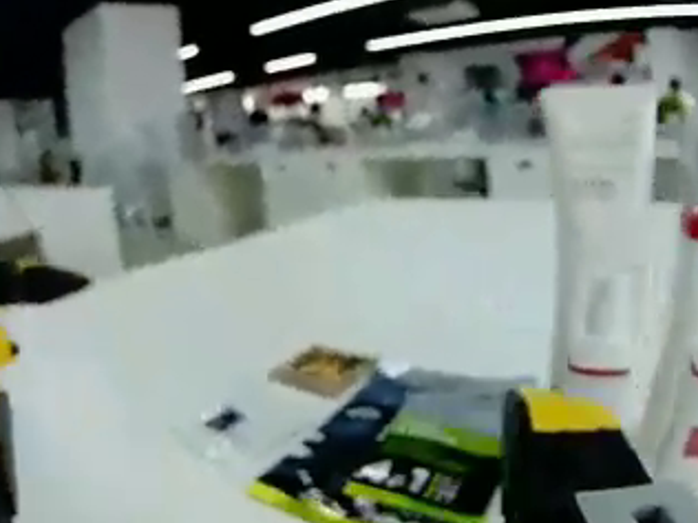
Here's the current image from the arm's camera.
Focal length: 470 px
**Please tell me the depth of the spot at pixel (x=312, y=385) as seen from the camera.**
That's 34 centimeters.

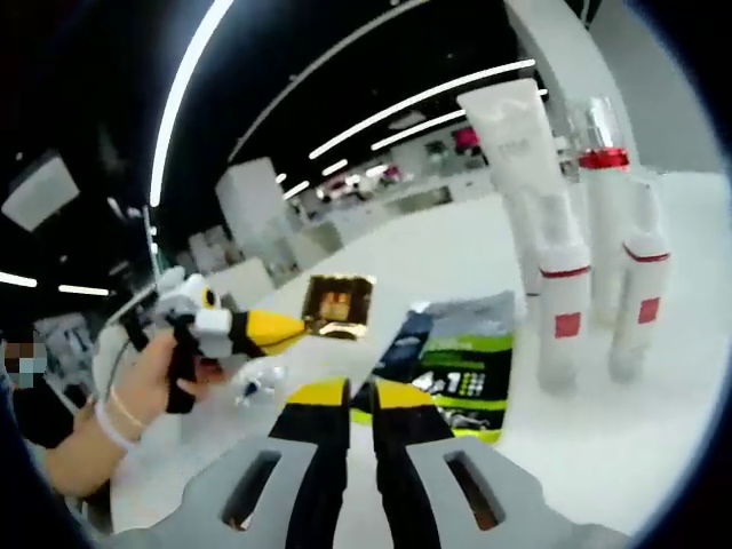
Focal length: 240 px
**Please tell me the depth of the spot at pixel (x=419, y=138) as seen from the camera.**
That's 344 centimeters.

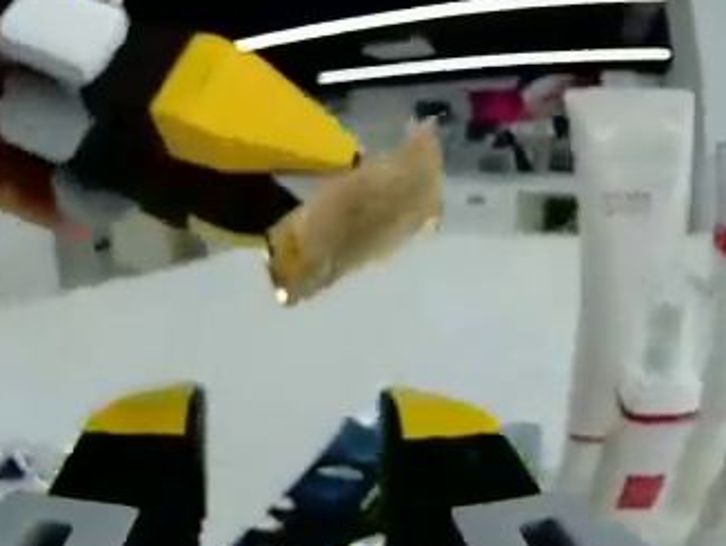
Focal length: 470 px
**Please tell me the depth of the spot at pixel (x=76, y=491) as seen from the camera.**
That's 7 centimeters.

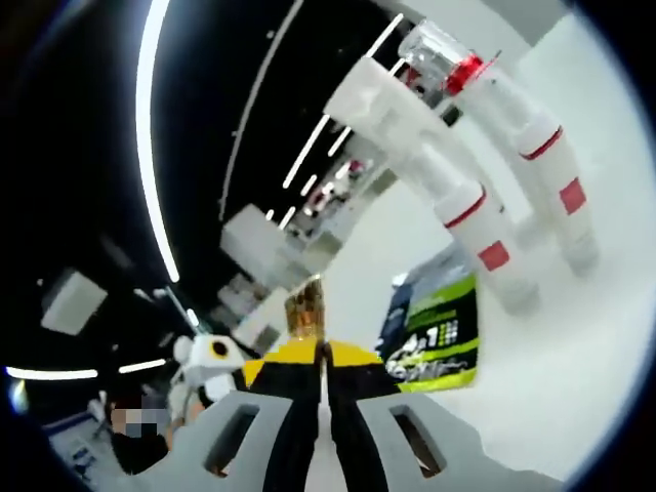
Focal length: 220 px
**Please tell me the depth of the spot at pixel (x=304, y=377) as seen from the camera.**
That's 7 centimeters.

